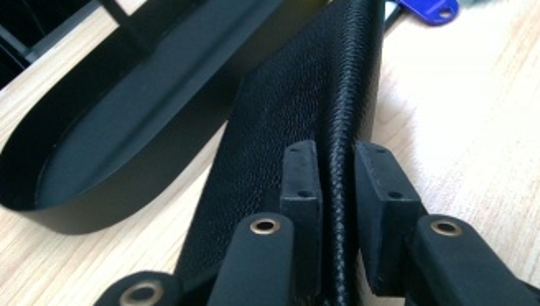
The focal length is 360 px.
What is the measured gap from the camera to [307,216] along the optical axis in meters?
0.077

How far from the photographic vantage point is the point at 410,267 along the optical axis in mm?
71

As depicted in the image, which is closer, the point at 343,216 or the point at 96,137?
the point at 343,216

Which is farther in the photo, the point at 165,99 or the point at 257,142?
the point at 165,99

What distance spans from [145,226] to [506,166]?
0.178 meters

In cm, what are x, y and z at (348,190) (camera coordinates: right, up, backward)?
(2.2, -1.0, -9.6)

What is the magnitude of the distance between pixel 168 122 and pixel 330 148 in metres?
0.117

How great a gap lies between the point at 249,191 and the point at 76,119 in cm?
22.9

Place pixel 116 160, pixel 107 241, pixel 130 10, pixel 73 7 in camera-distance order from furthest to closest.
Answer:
1. pixel 73 7
2. pixel 130 10
3. pixel 116 160
4. pixel 107 241

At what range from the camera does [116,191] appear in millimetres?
198

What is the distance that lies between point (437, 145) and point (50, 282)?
0.216 m

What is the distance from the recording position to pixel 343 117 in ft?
0.377

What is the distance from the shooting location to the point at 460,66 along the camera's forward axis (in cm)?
17.1

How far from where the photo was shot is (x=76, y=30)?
47.2 centimetres

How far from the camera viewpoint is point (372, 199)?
7.8cm

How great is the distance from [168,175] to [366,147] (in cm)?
14.2

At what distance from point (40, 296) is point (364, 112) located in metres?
0.200

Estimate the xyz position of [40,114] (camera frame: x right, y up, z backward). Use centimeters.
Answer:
(-17.3, 2.9, -28.4)

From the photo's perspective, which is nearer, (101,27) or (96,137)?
(96,137)

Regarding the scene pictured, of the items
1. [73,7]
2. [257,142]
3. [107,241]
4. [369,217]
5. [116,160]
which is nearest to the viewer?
[369,217]

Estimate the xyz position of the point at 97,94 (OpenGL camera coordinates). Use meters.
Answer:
(-0.143, 0.049, -0.312)

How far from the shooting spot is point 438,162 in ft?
0.482

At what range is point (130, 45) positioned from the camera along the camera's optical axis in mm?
317
